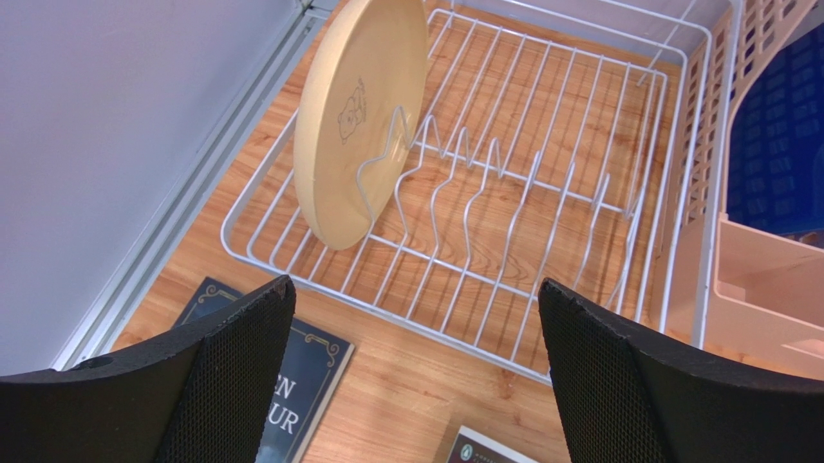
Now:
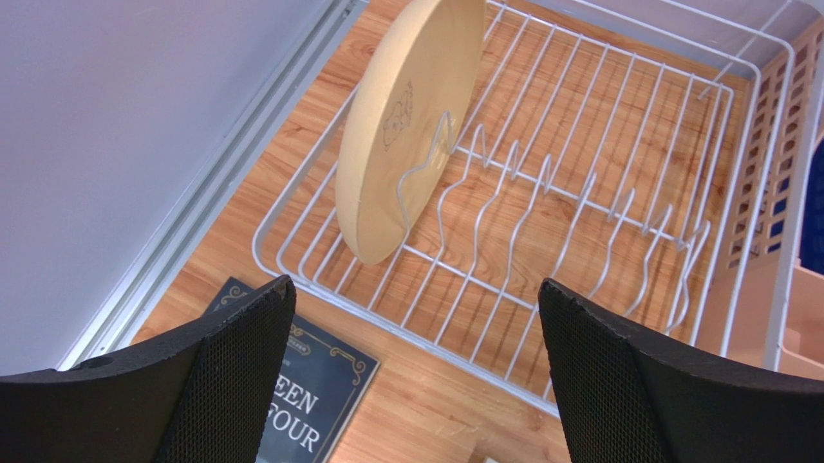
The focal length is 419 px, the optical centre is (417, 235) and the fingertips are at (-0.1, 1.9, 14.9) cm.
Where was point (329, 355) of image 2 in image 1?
[304, 342]
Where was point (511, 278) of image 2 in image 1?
[473, 259]
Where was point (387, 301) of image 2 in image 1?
[358, 289]
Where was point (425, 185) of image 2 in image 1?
[388, 179]
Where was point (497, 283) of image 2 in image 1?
[462, 265]
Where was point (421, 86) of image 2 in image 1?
[372, 84]
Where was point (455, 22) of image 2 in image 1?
[399, 24]
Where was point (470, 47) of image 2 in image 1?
[417, 47]
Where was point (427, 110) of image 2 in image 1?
[383, 107]
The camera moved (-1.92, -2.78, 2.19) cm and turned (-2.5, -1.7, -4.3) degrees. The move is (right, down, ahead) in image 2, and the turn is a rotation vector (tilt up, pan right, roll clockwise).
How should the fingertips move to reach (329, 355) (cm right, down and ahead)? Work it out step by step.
Match in image 1: (304, 342)
Lens distortion: small
With the camera's turn undone = (304, 342) rotated by (2.5, 1.7, 4.3) degrees = (311, 314)
Shift in y = 314 - 355 = -41 px
Pixels from centre = 314 - 235 = 79 px
Depth = (focal length * move down - pixels from centre * move ahead) / shift = (419 * (-2.78) - 79 * 2.19) / (-41) = (-1164.82 - 173.01) / (-41) = -1337.83 / (-41) = 32.6 cm
Right of the camera = (x - centre x) * depth / focal length = (329 - 417) * 32.6 / 419 = -6.8 cm
Down from the camera = (y - centre y) * depth / focal length = (355 - 235) * 32.6 / 419 = 9.3 cm
Offset = (right, down, depth) - fingertips = (-6.8, 9.3, 32.6) - (-0.1, 1.9, 14.9) = (-6.7, 7.4, 17.7) cm
Between the fingers? no
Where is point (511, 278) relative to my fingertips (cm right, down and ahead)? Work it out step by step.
Match in image 1: (473, 259)
Lens distortion: small
With the camera's turn undone = (473, 259) rotated by (2.5, 1.7, 4.3) degrees = (484, 245)
Shift in y = 245 - 278 = -33 px
Pixels from centre = 245 - 235 = 10 px
Depth = (focal length * move down - pixels from centre * move ahead) / shift = (419 * (-2.78) - 10 * 2.19) / (-33) = (-1164.82 - 21.9) / (-33) = -1186.72 / (-33) = 36.0 cm
Right of the camera = (x - centre x) * depth / focal length = (511 - 417) * 36.0 / 419 = 8.1 cm
Down from the camera = (y - centre y) * depth / focal length = (278 - 235) * 36.0 / 419 = 3.7 cm
Offset = (right, down, depth) - fingertips = (8.1, 3.7, 36.0) - (-0.1, 1.9, 14.9) = (8.2, 1.8, 21.1) cm
Between the fingers? no
